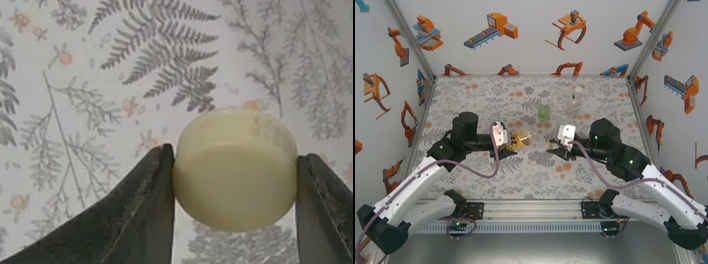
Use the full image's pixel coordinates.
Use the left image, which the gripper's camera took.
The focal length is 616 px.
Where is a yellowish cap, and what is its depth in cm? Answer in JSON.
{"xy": [234, 169], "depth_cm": 14.0}
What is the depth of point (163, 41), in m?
0.47
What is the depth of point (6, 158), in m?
0.41
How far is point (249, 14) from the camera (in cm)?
49.6
